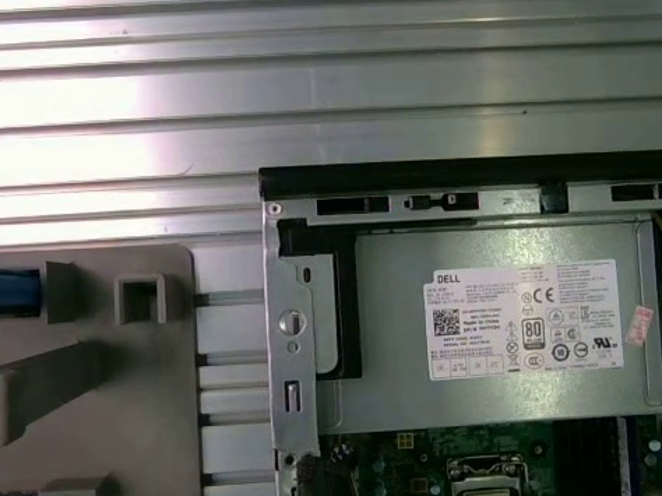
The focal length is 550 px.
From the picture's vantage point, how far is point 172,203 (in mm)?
365

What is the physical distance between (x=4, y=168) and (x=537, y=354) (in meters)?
0.342

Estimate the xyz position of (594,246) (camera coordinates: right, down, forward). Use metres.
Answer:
(0.103, 0.000, 0.223)

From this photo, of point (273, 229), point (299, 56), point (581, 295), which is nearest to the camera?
point (273, 229)

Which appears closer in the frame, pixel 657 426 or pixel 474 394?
pixel 474 394

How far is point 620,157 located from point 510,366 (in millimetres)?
89

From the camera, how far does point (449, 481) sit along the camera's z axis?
350mm

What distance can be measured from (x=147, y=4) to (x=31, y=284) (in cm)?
20.3

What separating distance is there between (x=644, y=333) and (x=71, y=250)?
324 millimetres

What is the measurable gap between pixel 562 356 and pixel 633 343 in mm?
29

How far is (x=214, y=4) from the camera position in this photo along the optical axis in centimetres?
37.5

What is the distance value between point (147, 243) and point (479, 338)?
0.234m

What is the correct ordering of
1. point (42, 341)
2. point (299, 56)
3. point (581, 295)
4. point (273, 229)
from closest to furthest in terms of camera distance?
point (273, 229)
point (581, 295)
point (42, 341)
point (299, 56)

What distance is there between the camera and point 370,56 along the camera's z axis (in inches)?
15.12

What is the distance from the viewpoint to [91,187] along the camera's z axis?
361mm

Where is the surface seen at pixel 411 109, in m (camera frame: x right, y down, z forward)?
(0.054, -0.094, 0.385)

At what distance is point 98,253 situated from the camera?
0.355 metres

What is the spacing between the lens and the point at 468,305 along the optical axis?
8.57 inches

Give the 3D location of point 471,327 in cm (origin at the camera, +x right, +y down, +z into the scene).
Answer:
(5.4, 3.1, 21.7)

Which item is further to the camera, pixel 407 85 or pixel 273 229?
pixel 407 85

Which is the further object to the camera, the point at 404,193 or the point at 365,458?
the point at 365,458

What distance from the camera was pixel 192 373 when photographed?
355 millimetres

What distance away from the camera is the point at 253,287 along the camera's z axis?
36.7 cm
